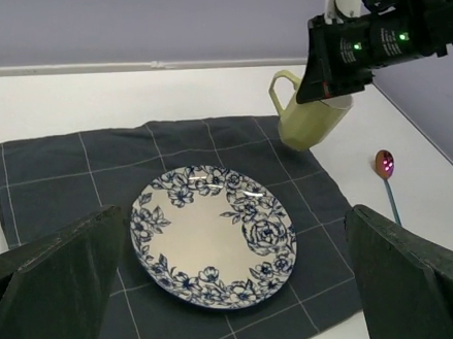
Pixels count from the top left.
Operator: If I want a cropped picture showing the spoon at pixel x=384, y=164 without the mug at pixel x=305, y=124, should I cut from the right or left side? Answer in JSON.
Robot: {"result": "left"}
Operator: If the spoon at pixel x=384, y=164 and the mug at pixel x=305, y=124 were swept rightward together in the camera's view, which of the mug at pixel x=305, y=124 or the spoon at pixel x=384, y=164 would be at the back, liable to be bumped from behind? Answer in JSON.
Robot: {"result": "the mug"}
